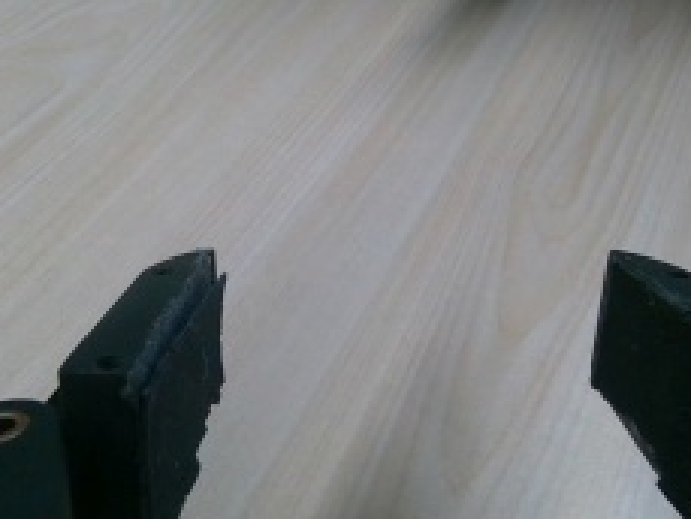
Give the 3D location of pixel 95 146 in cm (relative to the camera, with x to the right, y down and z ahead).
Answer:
(-7.7, -3.5, 20.2)

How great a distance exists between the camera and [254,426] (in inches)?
6.05

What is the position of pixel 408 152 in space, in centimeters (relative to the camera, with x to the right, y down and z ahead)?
(2.0, -3.5, 21.1)

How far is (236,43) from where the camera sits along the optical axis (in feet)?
0.78

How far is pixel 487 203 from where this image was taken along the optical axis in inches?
7.91

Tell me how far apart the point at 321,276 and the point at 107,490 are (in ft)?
0.37

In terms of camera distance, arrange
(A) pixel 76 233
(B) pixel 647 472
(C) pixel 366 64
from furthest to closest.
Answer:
(C) pixel 366 64, (A) pixel 76 233, (B) pixel 647 472

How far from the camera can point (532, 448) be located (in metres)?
0.16

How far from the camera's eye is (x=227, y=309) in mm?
172

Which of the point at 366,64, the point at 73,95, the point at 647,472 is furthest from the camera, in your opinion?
the point at 366,64

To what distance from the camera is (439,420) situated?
0.16 metres

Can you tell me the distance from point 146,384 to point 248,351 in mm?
94

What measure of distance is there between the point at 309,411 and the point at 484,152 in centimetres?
10.6

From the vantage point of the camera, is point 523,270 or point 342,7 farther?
point 342,7

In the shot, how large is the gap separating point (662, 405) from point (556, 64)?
190mm

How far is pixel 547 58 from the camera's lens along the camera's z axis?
24.6cm

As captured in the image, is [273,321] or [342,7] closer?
[273,321]

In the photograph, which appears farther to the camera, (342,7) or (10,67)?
(342,7)

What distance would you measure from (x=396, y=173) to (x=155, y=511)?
0.484 ft

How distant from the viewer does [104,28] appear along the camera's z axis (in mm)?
235

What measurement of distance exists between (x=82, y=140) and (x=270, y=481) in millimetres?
121

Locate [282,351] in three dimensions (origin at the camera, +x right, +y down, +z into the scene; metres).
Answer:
(-0.016, 0.023, 0.166)

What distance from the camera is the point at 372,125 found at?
217mm
